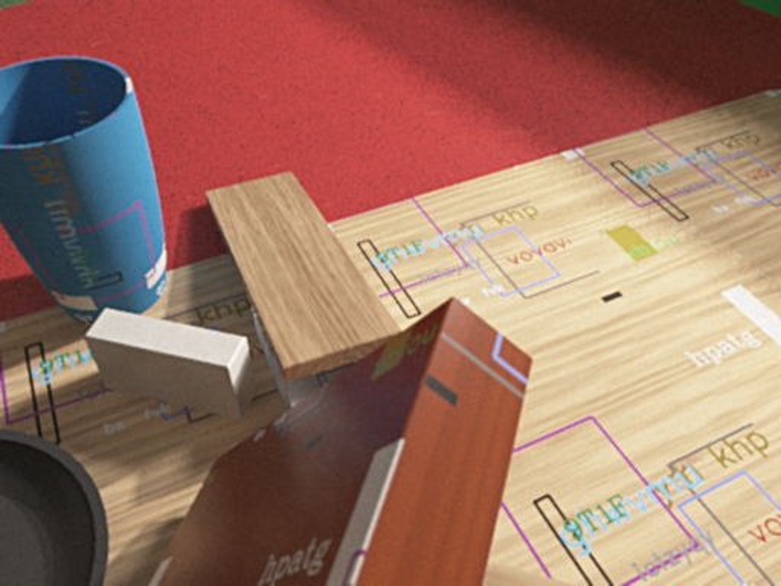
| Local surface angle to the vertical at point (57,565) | 77 degrees |
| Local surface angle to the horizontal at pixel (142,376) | 90 degrees |
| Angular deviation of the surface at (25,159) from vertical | 0 degrees |
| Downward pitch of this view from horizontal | 45 degrees |
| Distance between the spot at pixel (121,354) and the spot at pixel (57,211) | 6 cm |
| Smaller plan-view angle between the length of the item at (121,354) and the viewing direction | 75 degrees |
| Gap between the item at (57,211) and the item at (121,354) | 2 cm |
